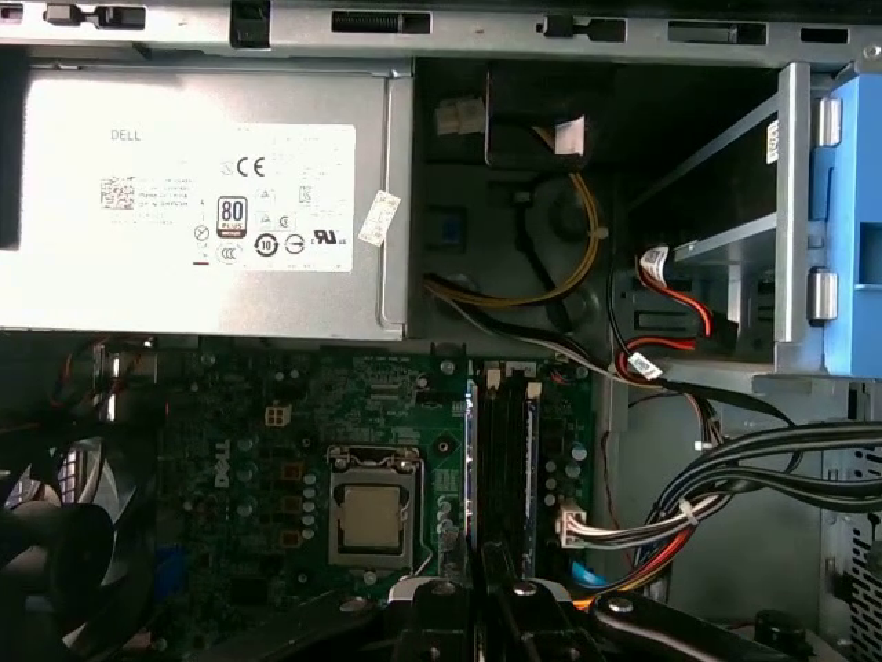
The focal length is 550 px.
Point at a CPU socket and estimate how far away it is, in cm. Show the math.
Location: (375, 482)
Edges: (374, 447), (374, 567)
Apparent size = 567 - 447 = 120 px
Actual size ≈ 6.4 cm
Depth = focal length * actual size / apparent size = 550 * 6.4 / 120 = 29.3 cm
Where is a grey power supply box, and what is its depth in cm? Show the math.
Location: (197, 196)
Edges: (199, 333), (208, 58)
Apparent size = sqrt((208 - 199)^2 + (333 - 58)^2) = 275 px
Actual size ≈ 7.9 cm
Depth = focal length * actual size / apparent size = 550 * 7.9 / 275 = 15.8 cm
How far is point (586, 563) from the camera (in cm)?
28.0
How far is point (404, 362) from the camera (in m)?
0.299
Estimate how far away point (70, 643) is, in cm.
20.4
